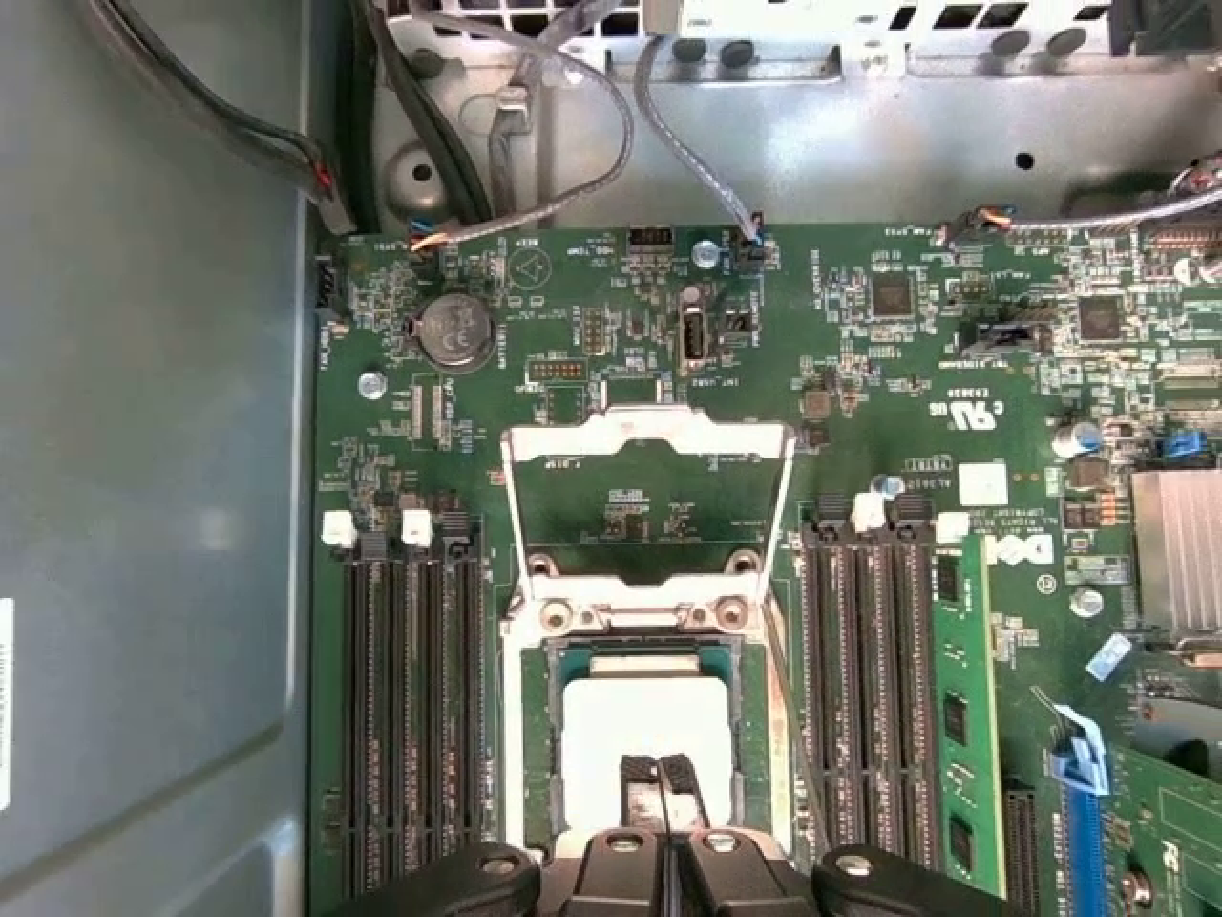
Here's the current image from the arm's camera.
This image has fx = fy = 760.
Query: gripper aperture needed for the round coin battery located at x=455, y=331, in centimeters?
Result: About 2.1 cm, judging by the image.
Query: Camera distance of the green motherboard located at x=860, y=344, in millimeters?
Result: 211 mm.
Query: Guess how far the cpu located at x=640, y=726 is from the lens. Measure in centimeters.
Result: It's 19.4 cm away.
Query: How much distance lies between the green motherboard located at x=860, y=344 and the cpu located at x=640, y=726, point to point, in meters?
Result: Approximately 0.120 m.
